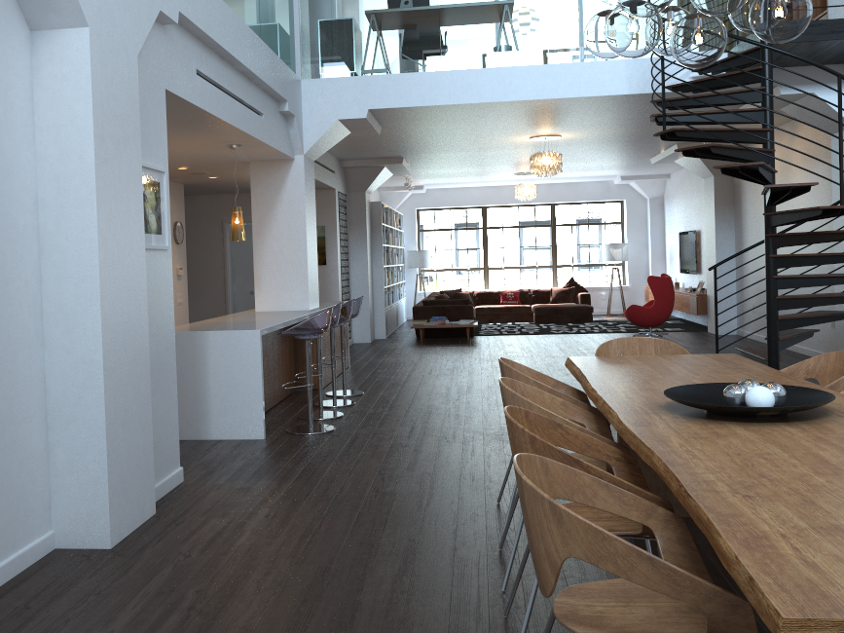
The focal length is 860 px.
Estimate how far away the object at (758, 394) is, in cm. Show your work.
Opposite edges: (744, 396), (775, 396)
Real span ≈ 11.1 cm
Span in pixels = 775 − 744 = 31 px
Depth = focal length × real span / span in pixels = 860 × 11.1 / 31 = 307.9 cm
